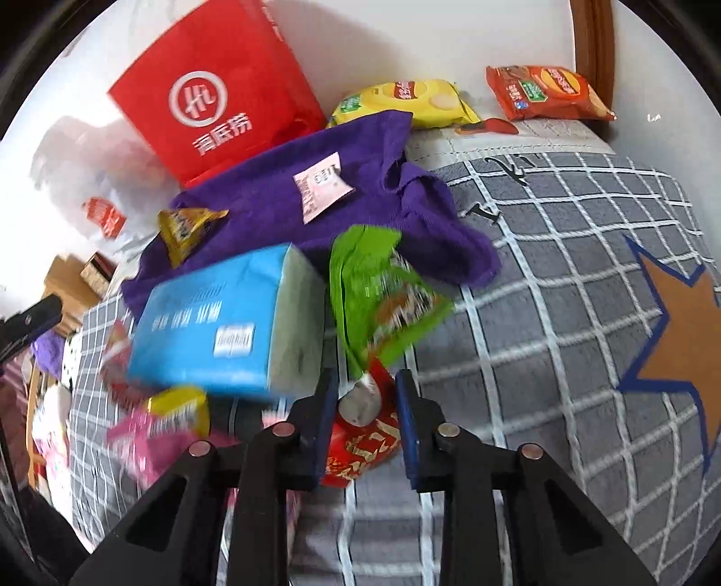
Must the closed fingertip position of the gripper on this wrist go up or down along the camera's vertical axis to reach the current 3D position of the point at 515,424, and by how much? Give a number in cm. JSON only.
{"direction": "down", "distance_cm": 2.6}

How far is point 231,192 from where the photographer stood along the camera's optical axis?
332 millimetres

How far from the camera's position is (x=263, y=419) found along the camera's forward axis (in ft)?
0.515

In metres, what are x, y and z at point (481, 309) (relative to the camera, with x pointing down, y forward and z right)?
(0.001, 0.159, 0.070)

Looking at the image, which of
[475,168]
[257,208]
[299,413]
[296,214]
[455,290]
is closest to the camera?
[299,413]

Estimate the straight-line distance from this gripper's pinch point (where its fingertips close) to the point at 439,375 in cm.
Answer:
4.5

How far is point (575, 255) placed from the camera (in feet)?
0.506

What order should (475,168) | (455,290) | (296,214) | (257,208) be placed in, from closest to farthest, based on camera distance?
(455,290) < (475,168) < (296,214) < (257,208)

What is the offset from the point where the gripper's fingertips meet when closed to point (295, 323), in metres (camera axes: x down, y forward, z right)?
(-0.027, 0.021, -0.041)

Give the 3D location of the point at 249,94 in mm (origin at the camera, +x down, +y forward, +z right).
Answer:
(-251, 235, -139)

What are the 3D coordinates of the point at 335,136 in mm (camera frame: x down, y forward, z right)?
(-204, 285, -37)

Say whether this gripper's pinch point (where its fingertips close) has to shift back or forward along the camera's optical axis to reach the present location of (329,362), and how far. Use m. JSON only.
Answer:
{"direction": "forward", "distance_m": 0.046}

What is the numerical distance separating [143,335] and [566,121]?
0.539m

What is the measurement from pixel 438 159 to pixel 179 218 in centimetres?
29.5

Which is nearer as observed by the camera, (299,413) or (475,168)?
(299,413)

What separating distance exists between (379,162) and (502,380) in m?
0.225

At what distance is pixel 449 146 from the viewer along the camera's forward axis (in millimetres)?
255

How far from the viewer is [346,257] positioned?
0.135 m

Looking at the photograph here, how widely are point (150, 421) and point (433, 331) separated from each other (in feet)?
0.614

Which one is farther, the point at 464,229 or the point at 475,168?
the point at 475,168

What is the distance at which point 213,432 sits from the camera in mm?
144

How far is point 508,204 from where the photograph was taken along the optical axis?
18.9cm

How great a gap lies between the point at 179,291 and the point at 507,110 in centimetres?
41.9

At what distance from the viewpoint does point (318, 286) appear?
0.189 metres

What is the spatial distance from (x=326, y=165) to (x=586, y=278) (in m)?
0.257

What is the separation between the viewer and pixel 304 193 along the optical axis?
0.815 feet

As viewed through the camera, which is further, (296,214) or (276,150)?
(276,150)
